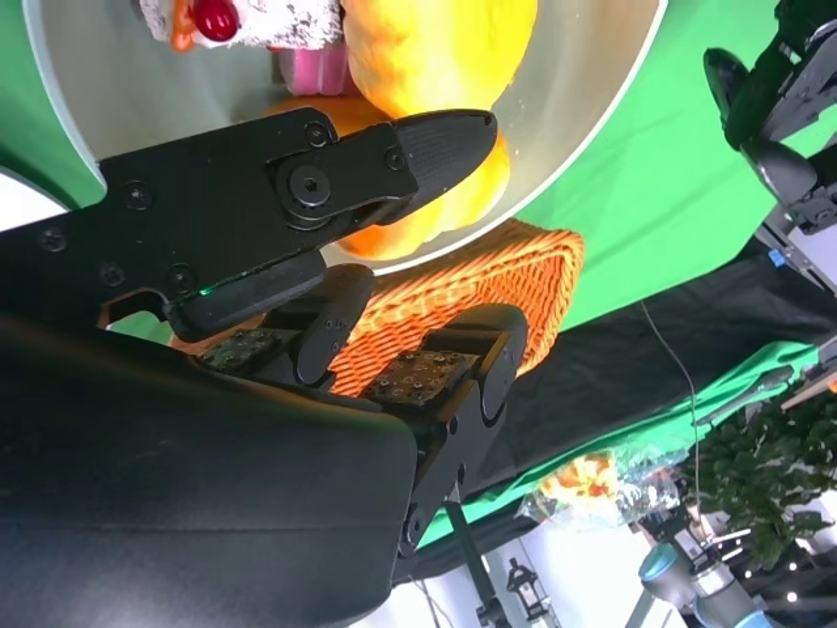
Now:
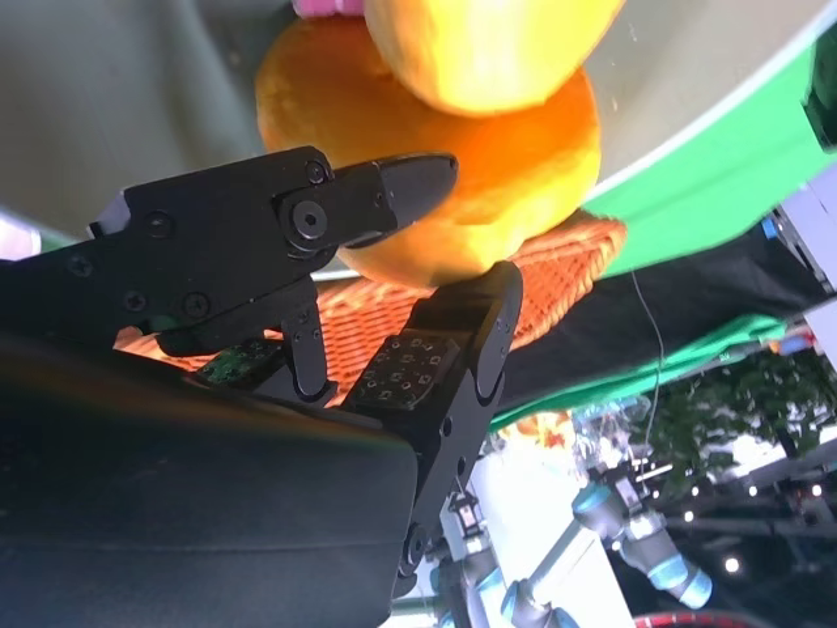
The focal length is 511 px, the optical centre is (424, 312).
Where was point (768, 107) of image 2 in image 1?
[704, 135]
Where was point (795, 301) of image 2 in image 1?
[819, 323]
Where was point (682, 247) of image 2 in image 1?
[676, 275]
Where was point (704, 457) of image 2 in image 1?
[788, 519]
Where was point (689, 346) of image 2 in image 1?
[719, 379]
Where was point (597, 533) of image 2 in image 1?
[672, 603]
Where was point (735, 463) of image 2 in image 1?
[826, 524]
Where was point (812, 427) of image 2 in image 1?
out of view
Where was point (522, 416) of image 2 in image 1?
[560, 466]
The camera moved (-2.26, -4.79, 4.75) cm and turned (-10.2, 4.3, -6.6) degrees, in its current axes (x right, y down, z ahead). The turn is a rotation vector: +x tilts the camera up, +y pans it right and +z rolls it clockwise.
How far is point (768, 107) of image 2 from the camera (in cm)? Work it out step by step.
Match in image 1: (704, 135)
Lens distortion: small
With the camera's turn undone = (704, 135) rotated by (10.2, -4.3, 6.6) degrees = (699, 69)
Shift in x = 699 − 768 = -69 px
Pixels from centre = 699 − 424 = 275 px
Depth = (focal length × move right − pixels from centre × move ahead) / shift = (511 × (-2.26) − 275 × 4.75) / (-69) = (-1154.86 − 1306.25) / (-69) = -2461.11 / (-69) = 35.7 cm
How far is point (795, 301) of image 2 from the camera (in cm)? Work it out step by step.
Match in image 1: (819, 323)
Lens distortion: small
With the camera's turn undone = (819, 323) rotated by (10.2, -4.3, 6.6) degrees = (764, 275)
Shift in x = 764 − 795 = -31 px
Pixels from centre = 764 − 424 = 340 px
Depth = (focal length × move right − pixels from centre × move ahead) / shift = (511 × (-2.26) − 340 × 4.75) / (-31) = (-1154.86 − 1615) / (-31) = -2769.86 / (-31) = 89.4 cm
